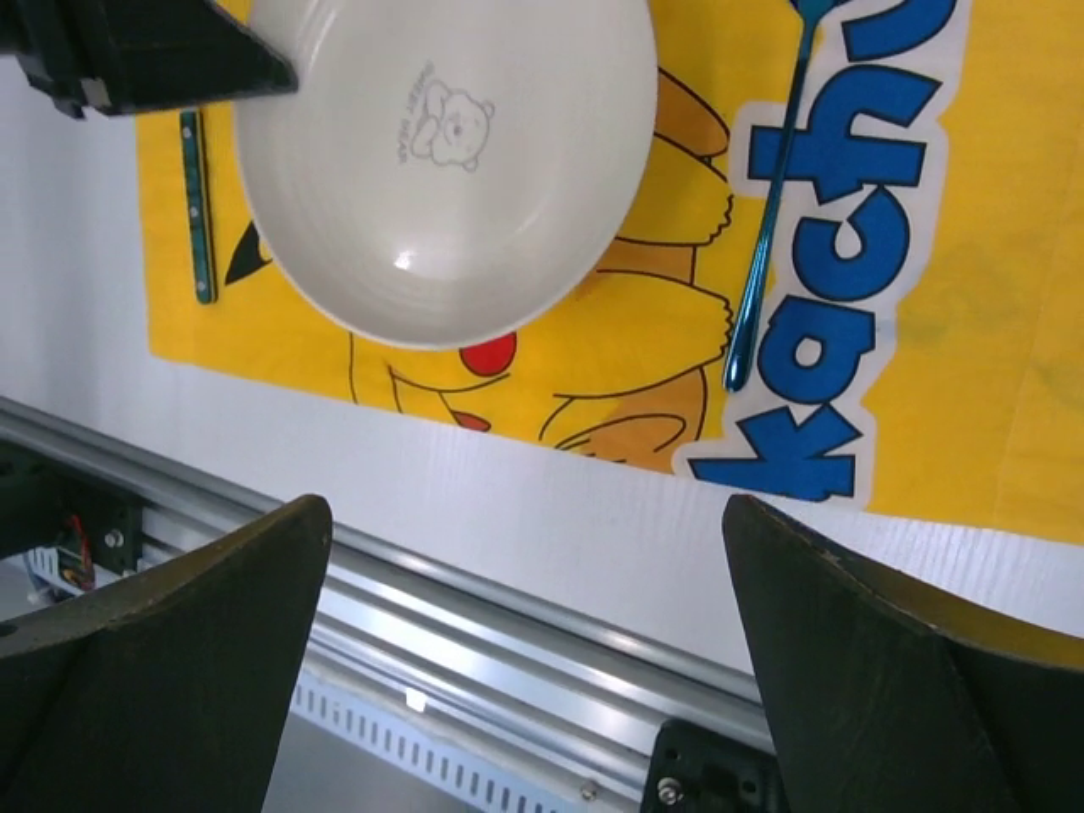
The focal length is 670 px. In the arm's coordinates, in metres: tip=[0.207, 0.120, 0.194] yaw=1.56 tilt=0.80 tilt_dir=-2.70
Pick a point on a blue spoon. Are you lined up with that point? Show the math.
Blue spoon: pixel (742, 348)
Where the gripper would land if lowered straight down: (685, 398)
Error right in the picture ≈ 0.025 m
Error up in the picture ≈ 0.024 m
Picture right, in the arm's axes = (cos(yaw), sin(yaw)) = (cos(1.56), sin(1.56)) = (0.011, 1.000)
Picture up, in the arm's axes = (-sin(yaw), cos(yaw)) = (-1.000, 0.011)
Move = error right * picture right + error up * picture up = 0.025 * (0.011, 1.000) + 0.024 * (-1.000, 0.011) = (-0.024, 0.025) m
Goal = tip + move = (0.207, 0.120) + (-0.024, 0.025) = (0.183, 0.145) m
Distance to move = sqrt((-0.024)^2 + 0.025^2) = 0.035 m
Lined up (within 0.02 m)? 0.035 >= 0.02, so no
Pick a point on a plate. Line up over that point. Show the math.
Plate: pixel (446, 176)
Where the gripper would land if lowered straight down: (685, 398)
Error right in the picture ≈ -0.112 m
Error up in the picture ≈ 0.101 m
Picture right, in the arm's axes = (cos(yaw), sin(yaw)) = (cos(1.56), sin(1.56)) = (0.011, 1.000)
Picture up, in the arm's axes = (-sin(yaw), cos(yaw)) = (-1.000, 0.011)
Move = error right * picture right + error up * picture up = -0.112 * (0.011, 1.000) + 0.101 * (-1.000, 0.011) = (-0.102, -0.111) m
Goal = tip + move = (0.207, 0.120) + (-0.102, -0.111) = (0.105, 0.009) m
Distance to move = sqrt((-0.102)^2 + (-0.111)^2) = 0.151 m
Already lined up (within 0.02 m)? 0.151 >= 0.02, so no
